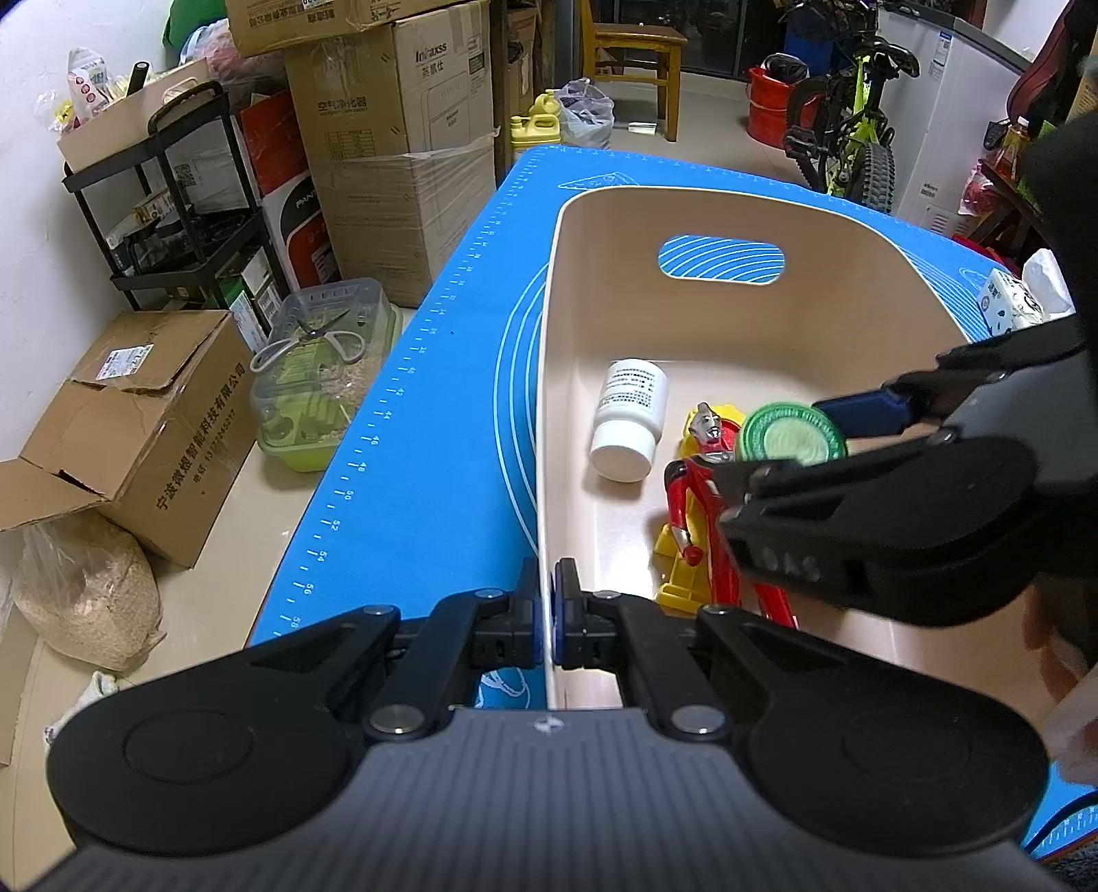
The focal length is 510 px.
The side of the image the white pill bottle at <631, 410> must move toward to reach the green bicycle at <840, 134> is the right.
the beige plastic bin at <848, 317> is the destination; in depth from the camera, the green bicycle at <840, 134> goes closer
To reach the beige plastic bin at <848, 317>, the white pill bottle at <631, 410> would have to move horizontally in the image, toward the right.
